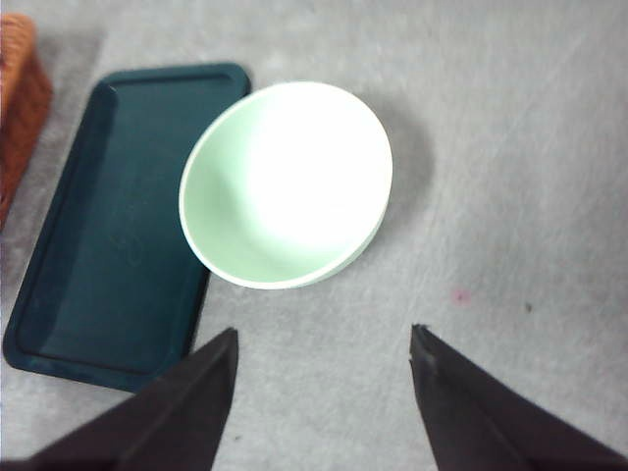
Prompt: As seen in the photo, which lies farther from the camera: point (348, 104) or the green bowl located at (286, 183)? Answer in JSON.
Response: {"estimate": "green bowl located at (286, 183)"}

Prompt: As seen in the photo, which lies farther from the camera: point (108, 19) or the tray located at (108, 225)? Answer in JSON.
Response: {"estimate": "point (108, 19)"}

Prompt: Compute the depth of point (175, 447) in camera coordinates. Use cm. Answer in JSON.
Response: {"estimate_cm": 8.3}

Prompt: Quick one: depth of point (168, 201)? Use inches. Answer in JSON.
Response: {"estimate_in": 13.8}

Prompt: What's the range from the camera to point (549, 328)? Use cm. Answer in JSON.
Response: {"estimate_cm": 24.9}

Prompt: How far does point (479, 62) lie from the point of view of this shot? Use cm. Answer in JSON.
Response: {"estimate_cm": 31.7}

